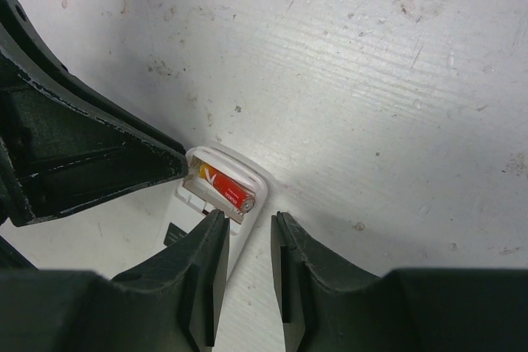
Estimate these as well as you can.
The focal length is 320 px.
(1) Should you shift left or right to be lined up with the red-orange battery?
Solution: left
(2) Let me know the depth of the red-orange battery. In centimetres, please.
Solution: about 17.8 centimeters
